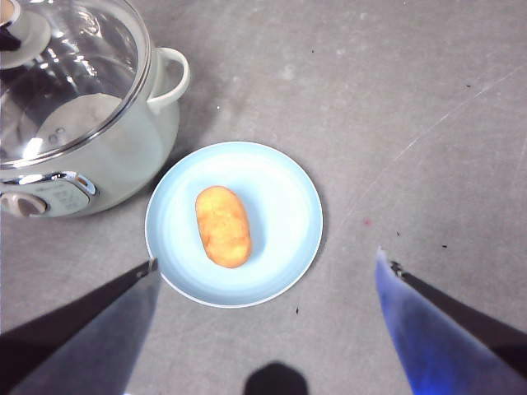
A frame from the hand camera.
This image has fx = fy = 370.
### Project the fingertip-to-plate located at column 279, row 188 vector onto the approach axis: how long is it in mm? Number only.
311

### How far left or right should I steer the arm to line up with the plate located at column 279, row 188 in mm?
right 12

### What's the depth to the steamer located at column 141, row 156 in mm? Number only.
395

### For alignment with the steamer located at column 141, row 156, is a rightward move of the end effector required?
No

